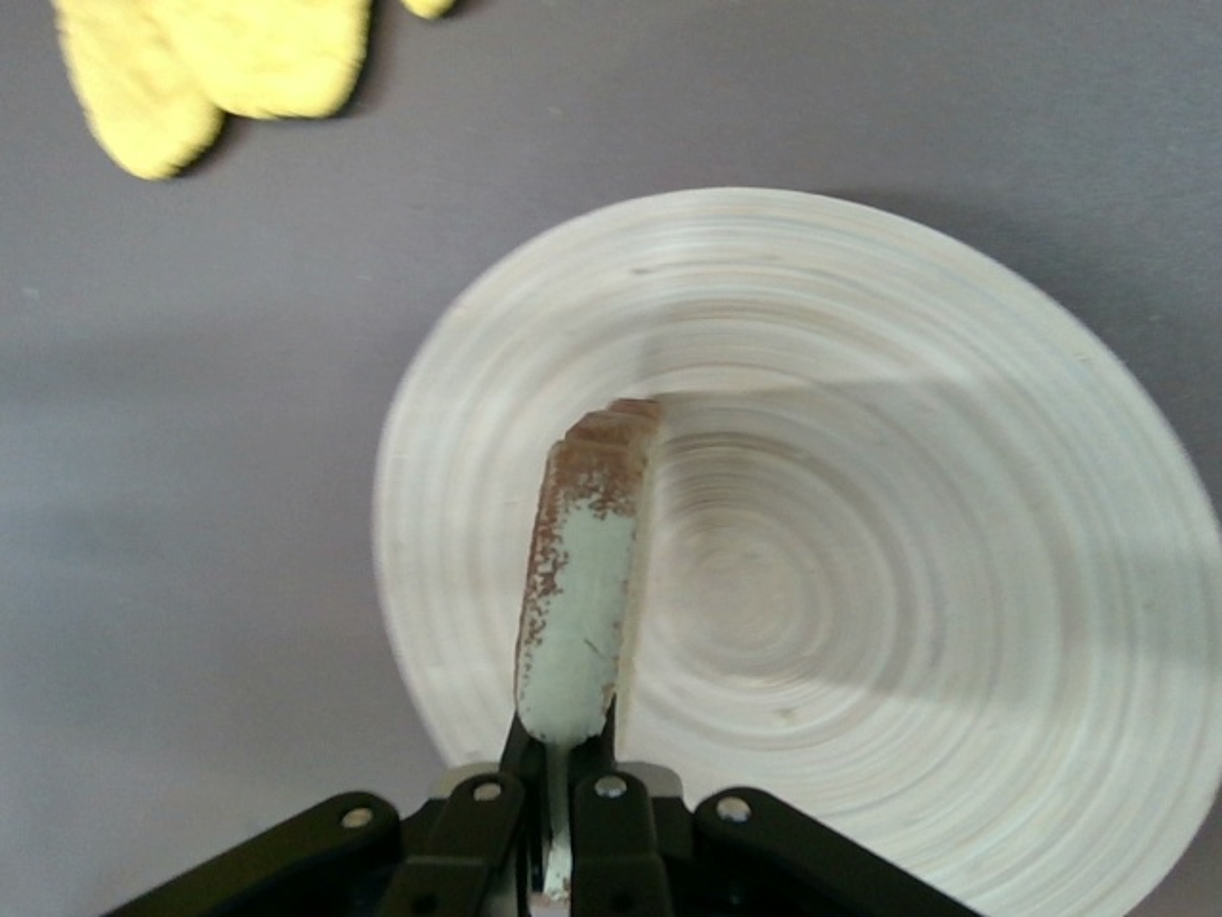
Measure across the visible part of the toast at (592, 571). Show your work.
Actual size: about 2.0 cm
Opposite edges: (530, 561), (631, 578)
Size in the image = sqrt((631 - 530)^2 + (578 - 561)^2) = 102 px
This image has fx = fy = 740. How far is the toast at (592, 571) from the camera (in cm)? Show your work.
Distance from the camera = focal length * actual size / size in the image = 740 * 2.0 / 102 = 14.5 cm
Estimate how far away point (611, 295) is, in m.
0.260
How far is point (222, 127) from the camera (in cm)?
35.0
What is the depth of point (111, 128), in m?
0.361
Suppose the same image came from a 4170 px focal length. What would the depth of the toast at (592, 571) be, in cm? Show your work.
Distance from the camera = focal length * actual size / size in the image = 4170 * 2.0 / 102 = 81.8 cm
